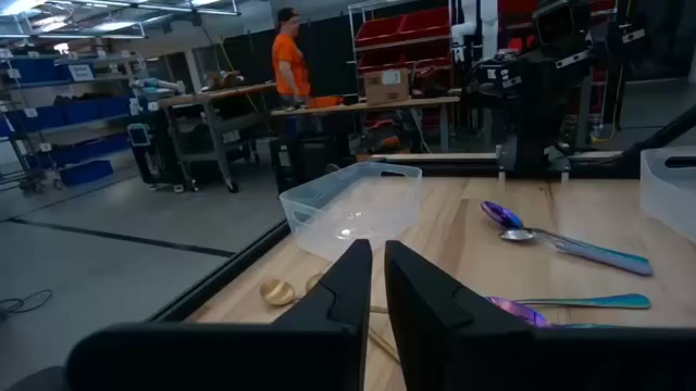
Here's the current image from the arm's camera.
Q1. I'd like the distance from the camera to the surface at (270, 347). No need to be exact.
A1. The surface at (270, 347) sits about 0.03m away.

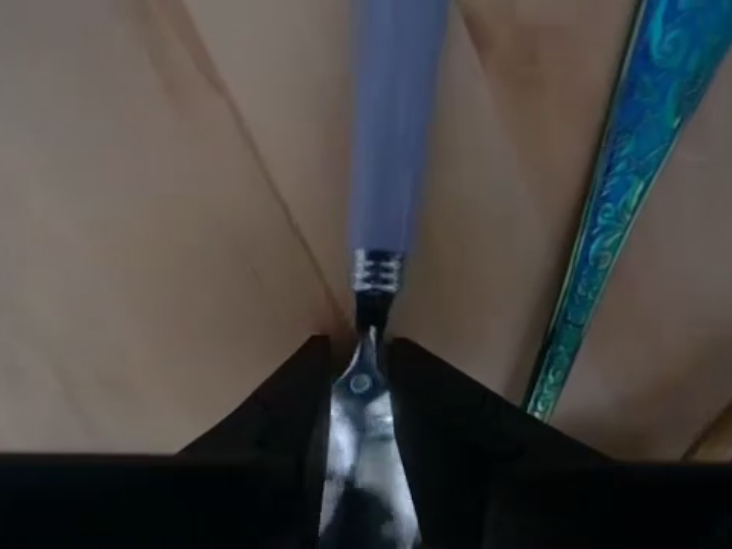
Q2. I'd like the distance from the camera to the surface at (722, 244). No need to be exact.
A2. The surface at (722, 244) sits about 0.11m away.

